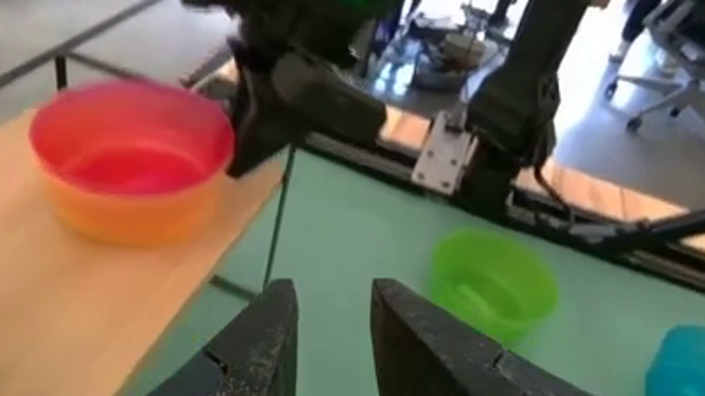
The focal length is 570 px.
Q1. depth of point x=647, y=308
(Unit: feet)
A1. 2.1 feet

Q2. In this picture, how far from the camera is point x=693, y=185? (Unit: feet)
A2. 8.8 feet

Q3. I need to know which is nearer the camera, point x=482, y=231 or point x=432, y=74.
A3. point x=482, y=231

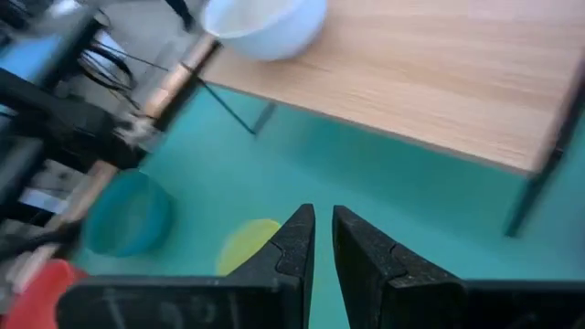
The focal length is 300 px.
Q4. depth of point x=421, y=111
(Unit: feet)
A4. 0.8 feet

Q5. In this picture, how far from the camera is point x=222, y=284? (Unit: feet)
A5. 0.1 feet

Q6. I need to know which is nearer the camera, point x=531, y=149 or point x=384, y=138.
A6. point x=531, y=149

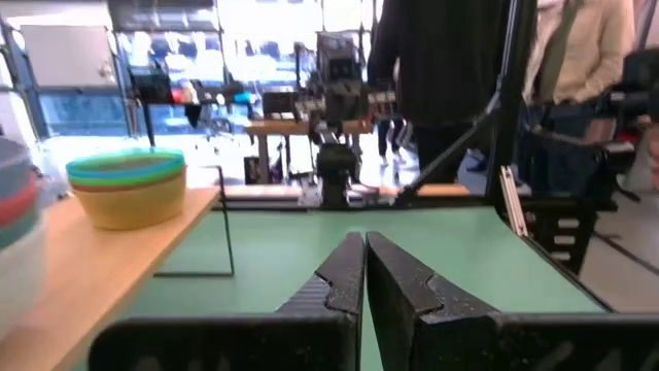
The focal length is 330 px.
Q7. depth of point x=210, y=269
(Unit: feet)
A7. 1.8 feet

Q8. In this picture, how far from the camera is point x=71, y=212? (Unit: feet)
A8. 1.3 feet

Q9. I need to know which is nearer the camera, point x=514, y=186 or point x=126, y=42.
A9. point x=514, y=186

